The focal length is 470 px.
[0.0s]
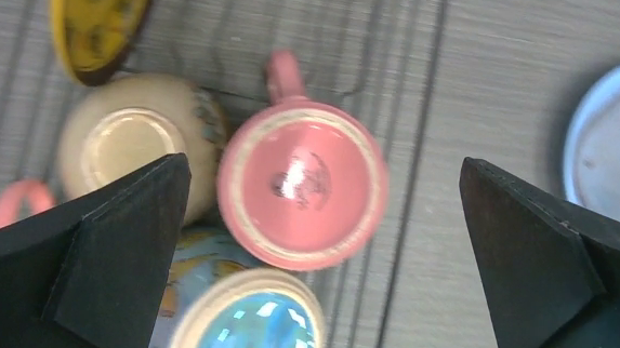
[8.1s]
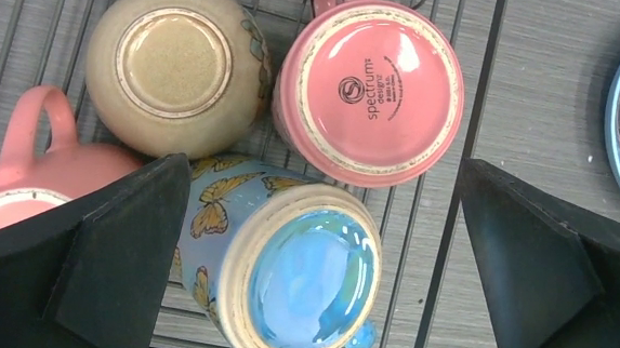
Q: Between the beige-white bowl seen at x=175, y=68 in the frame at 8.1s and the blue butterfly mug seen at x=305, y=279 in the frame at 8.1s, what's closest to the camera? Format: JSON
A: {"answer": "blue butterfly mug"}
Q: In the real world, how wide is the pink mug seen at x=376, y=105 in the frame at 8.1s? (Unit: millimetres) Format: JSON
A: {"answer_mm": 85}
